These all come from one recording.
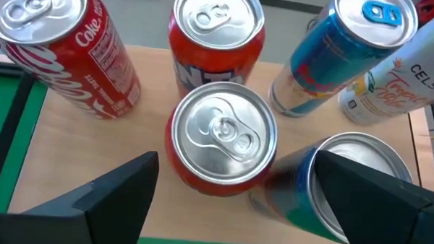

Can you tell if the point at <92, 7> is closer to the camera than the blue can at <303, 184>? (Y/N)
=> N
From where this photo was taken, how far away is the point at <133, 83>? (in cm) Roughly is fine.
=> 22 centimeters
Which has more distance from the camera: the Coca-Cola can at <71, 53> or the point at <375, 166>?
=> The Coca-Cola can at <71, 53>
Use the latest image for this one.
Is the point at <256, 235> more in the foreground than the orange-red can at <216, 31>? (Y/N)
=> N
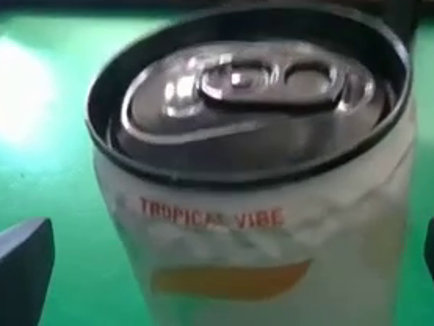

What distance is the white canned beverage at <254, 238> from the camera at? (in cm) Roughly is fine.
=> 8 centimeters
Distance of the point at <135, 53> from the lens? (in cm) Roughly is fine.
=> 10 centimeters
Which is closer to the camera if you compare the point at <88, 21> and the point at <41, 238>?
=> The point at <41, 238>
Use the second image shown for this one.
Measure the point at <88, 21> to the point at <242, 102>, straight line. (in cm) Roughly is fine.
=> 47 centimeters
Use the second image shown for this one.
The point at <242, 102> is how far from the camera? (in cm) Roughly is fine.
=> 9 centimeters
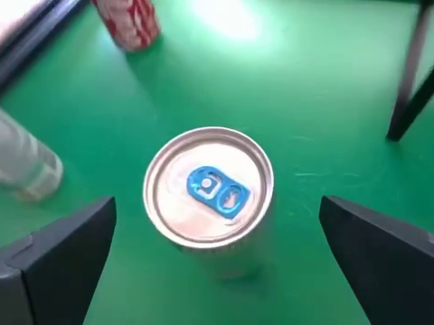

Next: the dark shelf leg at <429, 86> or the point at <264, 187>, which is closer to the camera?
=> The point at <264, 187>
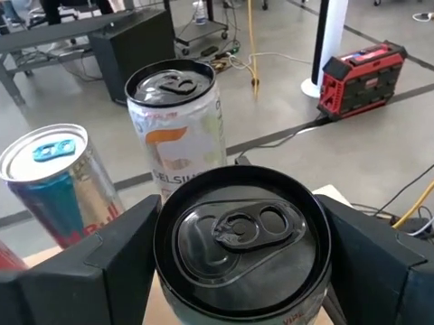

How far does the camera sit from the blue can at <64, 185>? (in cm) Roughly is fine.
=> 16 centimeters
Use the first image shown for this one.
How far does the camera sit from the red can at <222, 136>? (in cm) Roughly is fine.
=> 12 centimeters
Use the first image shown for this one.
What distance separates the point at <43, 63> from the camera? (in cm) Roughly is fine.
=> 13 centimeters
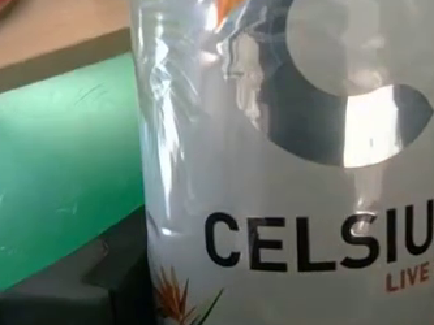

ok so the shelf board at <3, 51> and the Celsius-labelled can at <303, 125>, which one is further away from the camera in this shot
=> The shelf board
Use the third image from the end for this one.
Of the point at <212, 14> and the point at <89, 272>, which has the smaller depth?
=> The point at <89, 272>
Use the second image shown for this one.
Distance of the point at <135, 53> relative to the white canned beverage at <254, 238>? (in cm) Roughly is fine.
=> 5 centimeters
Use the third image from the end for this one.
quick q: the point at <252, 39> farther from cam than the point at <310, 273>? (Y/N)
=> Y
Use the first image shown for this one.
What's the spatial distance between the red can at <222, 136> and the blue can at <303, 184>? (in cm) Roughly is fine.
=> 4 centimeters
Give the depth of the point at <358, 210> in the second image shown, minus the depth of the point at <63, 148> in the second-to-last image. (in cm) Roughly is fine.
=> -9 centimeters
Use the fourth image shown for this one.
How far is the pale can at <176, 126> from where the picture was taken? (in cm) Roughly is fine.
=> 17 centimeters
